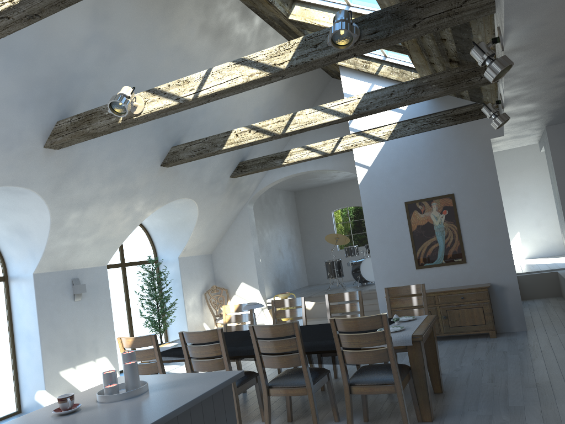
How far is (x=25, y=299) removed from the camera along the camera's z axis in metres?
6.58

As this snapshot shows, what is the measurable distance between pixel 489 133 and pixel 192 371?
17.4ft

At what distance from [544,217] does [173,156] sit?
994 centimetres

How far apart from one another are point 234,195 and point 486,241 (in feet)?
15.3

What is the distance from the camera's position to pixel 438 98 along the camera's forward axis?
24.3 ft

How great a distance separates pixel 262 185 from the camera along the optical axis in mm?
10032

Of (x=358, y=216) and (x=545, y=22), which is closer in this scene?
(x=545, y=22)

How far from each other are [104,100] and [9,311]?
3322 mm

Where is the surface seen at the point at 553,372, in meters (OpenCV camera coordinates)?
(2.70, 1.61, 4.89)

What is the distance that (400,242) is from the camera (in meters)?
7.61

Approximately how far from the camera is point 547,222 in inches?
490

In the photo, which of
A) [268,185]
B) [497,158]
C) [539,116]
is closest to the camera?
[539,116]

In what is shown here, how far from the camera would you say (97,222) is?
686 centimetres

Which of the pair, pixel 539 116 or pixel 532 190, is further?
pixel 532 190

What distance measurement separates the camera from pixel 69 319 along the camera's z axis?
22.7ft

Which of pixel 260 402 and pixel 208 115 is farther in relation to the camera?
pixel 208 115

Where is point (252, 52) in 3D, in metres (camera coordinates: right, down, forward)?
(-0.43, -2.29, 7.02)

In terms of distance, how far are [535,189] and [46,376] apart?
11733 millimetres

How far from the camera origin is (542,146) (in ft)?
25.4

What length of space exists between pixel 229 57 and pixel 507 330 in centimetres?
547

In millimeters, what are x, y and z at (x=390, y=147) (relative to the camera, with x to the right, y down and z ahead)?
(1705, -1011, 7694)

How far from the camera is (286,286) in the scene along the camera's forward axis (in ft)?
44.8

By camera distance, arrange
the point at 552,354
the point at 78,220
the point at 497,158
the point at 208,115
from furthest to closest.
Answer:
the point at 497,158 → the point at 208,115 → the point at 78,220 → the point at 552,354
